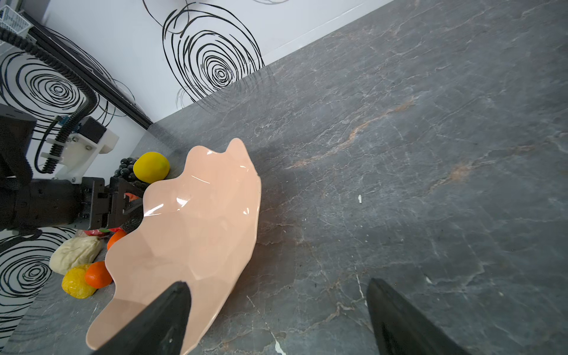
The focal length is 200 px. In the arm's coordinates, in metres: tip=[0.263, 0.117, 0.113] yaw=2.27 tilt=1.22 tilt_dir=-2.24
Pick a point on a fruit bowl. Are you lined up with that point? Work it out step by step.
Fruit bowl: pixel (192, 242)
Spot straight below the gripper: (338, 316)
Offset right in the picture: about -0.192 m
Offset up in the picture: about 0.098 m
Picture right, in the arm's axes = (cos(yaw), sin(yaw)) = (cos(2.27), sin(2.27)) = (-0.644, 0.765)
Picture up, in the arm's axes = (-sin(yaw), cos(yaw)) = (-0.765, -0.644)
Move = offset right * picture right + offset up * picture up = -0.192 * (-0.644, 0.765) + 0.098 * (-0.765, -0.644) = (0.049, -0.210) m
New position = tip + move = (0.263, 0.117) + (0.049, -0.210) = (0.312, -0.093) m
Distance to move = sqrt(0.049^2 + (-0.210)^2) = 0.216 m
Lined up (within 0.02 m)? 0.216 >= 0.02, so no
